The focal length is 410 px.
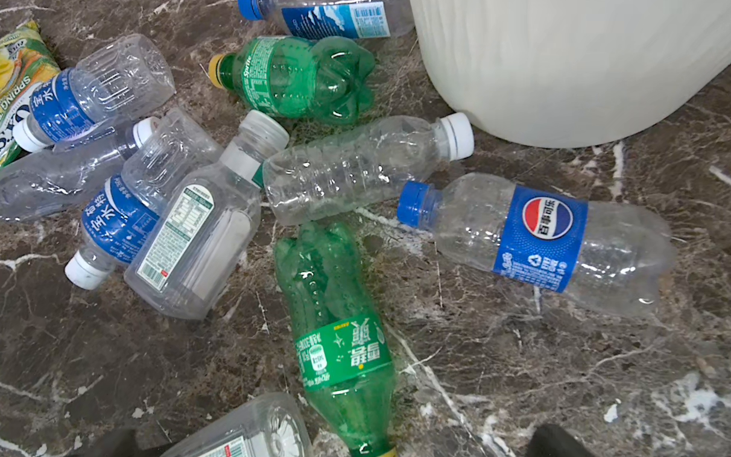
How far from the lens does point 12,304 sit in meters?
0.38

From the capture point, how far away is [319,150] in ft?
0.98

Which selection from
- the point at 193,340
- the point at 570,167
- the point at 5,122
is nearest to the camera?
the point at 570,167

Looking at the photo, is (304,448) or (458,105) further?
(458,105)

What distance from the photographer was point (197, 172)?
0.31 meters

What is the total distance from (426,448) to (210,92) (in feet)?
1.15

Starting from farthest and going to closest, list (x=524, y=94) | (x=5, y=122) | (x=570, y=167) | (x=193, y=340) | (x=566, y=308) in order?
(x=5, y=122), (x=193, y=340), (x=570, y=167), (x=566, y=308), (x=524, y=94)

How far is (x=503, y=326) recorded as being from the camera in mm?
292

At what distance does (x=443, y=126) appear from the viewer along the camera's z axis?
0.30 meters

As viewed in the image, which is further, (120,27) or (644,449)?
(120,27)

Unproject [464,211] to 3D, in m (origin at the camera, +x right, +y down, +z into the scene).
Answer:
(0.063, -0.011, 0.268)

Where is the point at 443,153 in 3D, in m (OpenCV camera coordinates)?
(0.056, -0.052, 0.301)

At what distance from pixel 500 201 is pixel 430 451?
164mm

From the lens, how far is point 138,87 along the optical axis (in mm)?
355

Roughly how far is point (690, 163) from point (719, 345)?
11.2 centimetres

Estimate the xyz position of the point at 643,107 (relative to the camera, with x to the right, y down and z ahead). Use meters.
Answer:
(0.165, -0.069, 0.255)

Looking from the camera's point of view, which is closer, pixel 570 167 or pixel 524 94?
pixel 524 94

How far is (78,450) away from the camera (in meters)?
0.33

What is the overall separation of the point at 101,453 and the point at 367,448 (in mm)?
195

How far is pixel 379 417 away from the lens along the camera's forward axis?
252mm

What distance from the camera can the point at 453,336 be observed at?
296mm

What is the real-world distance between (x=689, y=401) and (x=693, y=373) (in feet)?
0.05

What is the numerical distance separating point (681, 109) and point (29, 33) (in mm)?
648
